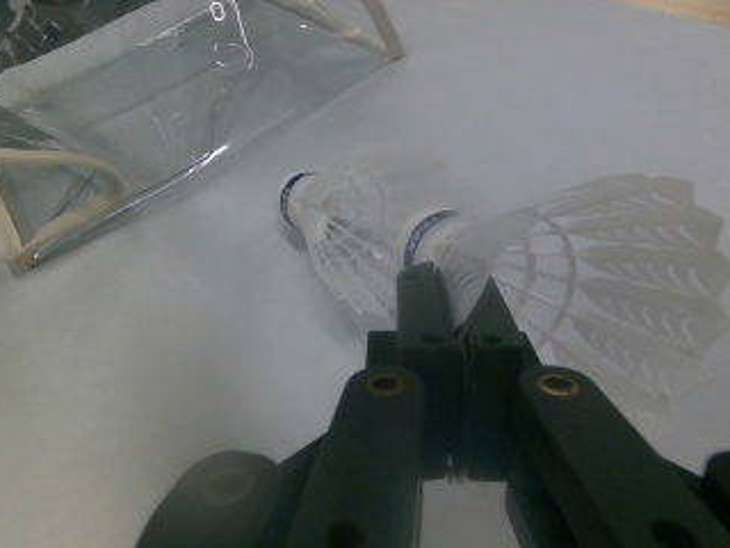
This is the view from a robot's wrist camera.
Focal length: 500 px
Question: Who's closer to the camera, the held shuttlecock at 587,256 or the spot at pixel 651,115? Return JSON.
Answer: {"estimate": "held shuttlecock at 587,256"}

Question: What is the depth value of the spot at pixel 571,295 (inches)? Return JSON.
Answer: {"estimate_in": 5.4}

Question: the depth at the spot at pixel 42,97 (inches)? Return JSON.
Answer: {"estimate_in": 15.4}

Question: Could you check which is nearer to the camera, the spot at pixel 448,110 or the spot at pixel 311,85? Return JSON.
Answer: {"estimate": "spot at pixel 448,110"}

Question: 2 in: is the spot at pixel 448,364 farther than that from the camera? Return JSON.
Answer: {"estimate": true}

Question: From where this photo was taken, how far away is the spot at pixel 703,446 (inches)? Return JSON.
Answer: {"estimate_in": 5.1}

